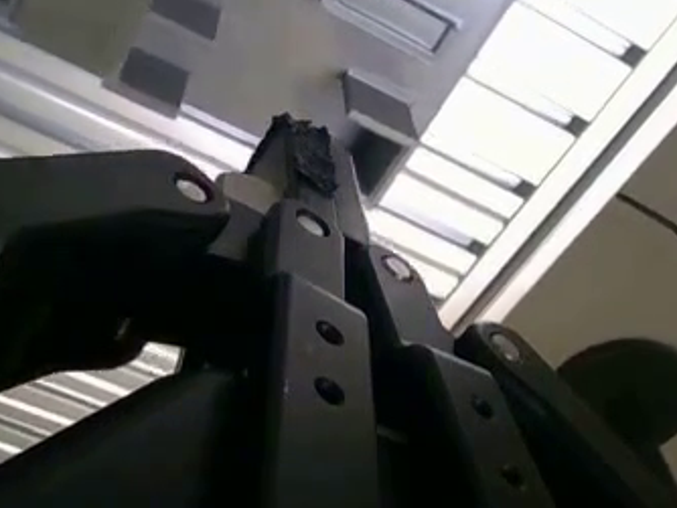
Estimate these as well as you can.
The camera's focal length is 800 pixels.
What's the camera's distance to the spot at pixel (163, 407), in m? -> About 0.080 m
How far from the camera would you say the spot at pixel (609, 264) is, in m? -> About 1.473 m
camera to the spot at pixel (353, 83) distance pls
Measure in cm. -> About 34.0 cm
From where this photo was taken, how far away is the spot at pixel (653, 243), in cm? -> About 145.4 cm
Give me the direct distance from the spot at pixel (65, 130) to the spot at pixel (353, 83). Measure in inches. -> About 5.4 in
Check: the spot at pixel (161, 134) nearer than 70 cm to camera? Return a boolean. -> True
